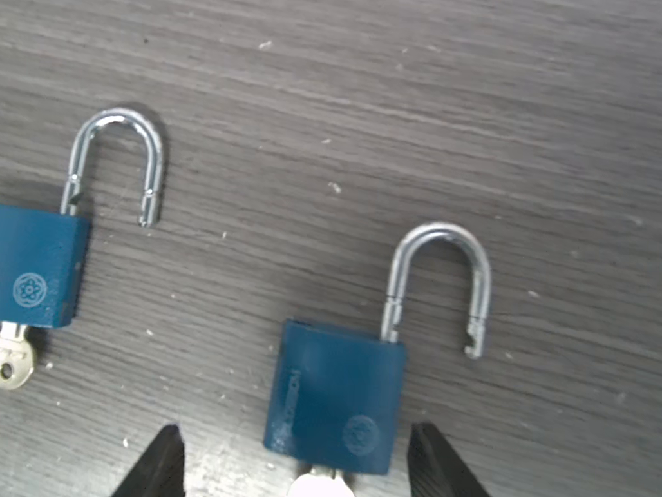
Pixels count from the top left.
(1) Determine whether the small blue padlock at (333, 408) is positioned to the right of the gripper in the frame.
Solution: yes
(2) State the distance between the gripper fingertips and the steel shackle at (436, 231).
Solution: About 2.9 inches from the steel shackle at (436, 231).
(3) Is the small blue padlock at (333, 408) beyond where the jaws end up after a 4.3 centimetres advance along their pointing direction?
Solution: no
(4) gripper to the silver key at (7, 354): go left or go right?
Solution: Left!
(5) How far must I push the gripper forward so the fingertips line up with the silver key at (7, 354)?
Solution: 1.8 inches from the fingertips.
